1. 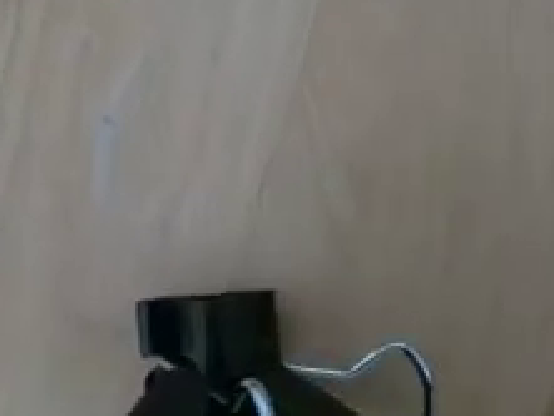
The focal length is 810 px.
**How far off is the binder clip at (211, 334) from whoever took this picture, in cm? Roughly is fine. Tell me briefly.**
About 11 centimeters.

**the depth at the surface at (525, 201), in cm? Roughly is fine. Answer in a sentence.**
The depth is 12 centimeters.

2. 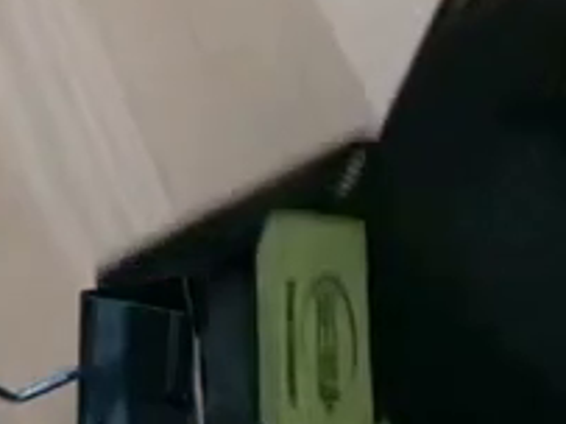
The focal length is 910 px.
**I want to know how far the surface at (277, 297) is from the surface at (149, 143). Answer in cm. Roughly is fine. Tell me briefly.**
Just about 6 centimeters.

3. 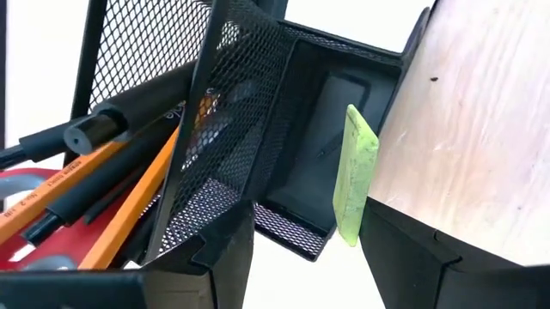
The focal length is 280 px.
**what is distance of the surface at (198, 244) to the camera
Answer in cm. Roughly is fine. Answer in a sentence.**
I'd say 7 centimeters.

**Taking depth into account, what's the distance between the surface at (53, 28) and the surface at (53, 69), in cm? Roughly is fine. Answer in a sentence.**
It's about 4 centimeters.

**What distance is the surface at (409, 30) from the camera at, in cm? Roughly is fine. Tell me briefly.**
Depth: 15 centimeters.

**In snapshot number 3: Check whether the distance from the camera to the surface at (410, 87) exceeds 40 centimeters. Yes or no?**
No.

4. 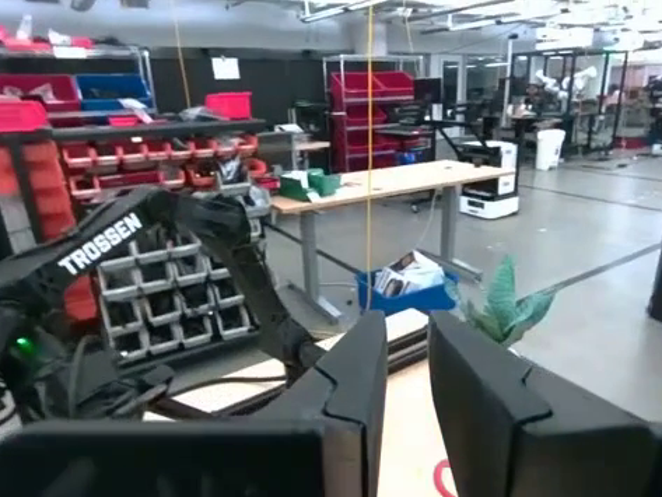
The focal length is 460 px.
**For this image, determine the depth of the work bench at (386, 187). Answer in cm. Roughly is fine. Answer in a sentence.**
It's about 286 centimeters away.

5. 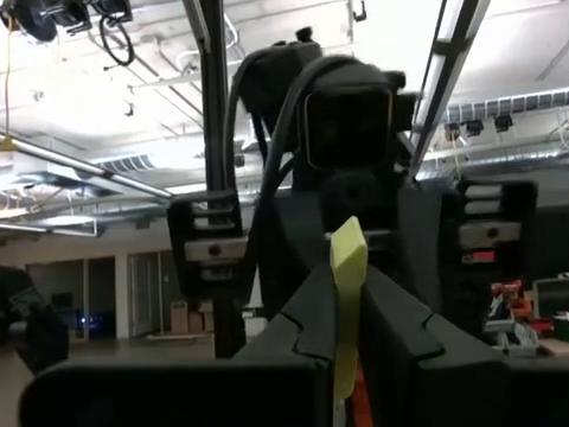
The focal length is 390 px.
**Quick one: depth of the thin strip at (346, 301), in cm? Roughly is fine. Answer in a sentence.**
The depth is 9 centimeters.

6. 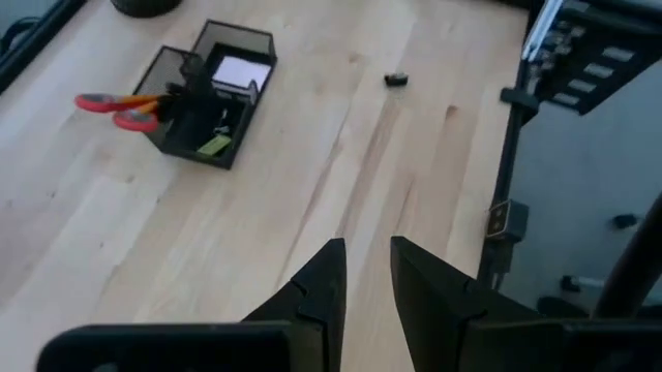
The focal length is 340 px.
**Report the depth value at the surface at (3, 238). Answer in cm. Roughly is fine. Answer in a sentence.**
The depth is 42 centimeters.

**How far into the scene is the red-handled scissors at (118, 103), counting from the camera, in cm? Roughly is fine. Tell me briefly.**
Looks like 34 centimeters.

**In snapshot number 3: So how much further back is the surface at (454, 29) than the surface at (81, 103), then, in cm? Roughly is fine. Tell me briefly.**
About 3 centimeters.

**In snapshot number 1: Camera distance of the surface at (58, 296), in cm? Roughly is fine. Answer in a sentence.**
The camera is 13 centimeters from the surface at (58, 296).

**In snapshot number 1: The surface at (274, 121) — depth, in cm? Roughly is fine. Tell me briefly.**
Depth: 12 centimeters.

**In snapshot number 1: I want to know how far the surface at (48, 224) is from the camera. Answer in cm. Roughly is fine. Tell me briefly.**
About 13 centimeters from the camera.

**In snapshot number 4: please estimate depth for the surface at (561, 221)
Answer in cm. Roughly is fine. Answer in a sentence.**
The camera is 443 centimeters from the surface at (561, 221).

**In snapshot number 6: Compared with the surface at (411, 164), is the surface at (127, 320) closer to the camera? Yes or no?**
Yes.

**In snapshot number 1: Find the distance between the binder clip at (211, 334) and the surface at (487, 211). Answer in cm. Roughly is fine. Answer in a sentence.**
It comes to 4 centimeters.

